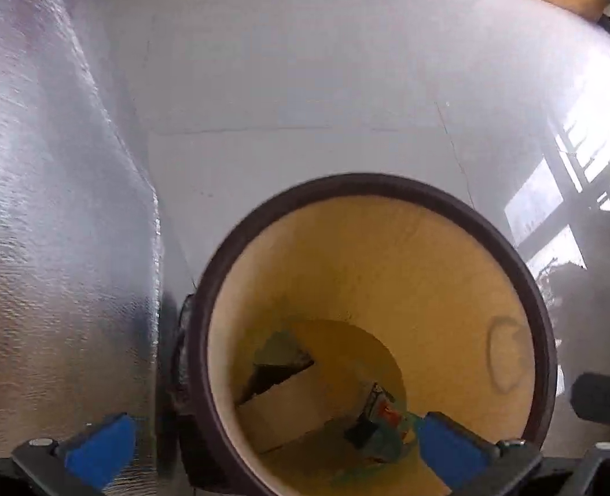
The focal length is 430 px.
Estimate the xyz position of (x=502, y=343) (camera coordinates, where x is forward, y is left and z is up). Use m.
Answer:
(0.304, -0.153, -0.069)

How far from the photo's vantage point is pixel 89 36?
0.875ft

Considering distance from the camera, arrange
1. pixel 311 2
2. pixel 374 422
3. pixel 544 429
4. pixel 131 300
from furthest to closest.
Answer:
pixel 311 2 > pixel 374 422 > pixel 131 300 > pixel 544 429

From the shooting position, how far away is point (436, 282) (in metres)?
0.358

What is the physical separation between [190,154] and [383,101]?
50.5 centimetres

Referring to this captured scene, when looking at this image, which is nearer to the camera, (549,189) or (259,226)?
(259,226)

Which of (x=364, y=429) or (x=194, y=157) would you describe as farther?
(x=194, y=157)

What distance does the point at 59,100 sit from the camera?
8.87 inches

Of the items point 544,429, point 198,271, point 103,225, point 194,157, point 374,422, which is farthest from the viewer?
point 194,157

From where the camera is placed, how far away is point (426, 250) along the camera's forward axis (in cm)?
33.9

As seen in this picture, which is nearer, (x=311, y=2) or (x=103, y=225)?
(x=103, y=225)

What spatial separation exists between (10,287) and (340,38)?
1229 millimetres

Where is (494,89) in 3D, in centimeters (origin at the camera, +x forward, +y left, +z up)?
(118.1, -58.0, 50.5)

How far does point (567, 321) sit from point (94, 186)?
0.940m

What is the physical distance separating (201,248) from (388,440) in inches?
21.11

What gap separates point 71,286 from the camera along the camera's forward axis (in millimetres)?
242

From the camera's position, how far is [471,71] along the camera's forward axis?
1.207 m

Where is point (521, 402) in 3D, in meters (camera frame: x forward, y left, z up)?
(0.265, -0.156, -0.104)

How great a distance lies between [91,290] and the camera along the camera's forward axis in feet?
0.889

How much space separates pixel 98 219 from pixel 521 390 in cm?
33.2

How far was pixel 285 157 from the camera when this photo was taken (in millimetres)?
934

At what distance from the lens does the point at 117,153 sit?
0.333 m

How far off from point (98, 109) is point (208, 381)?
0.723 feet
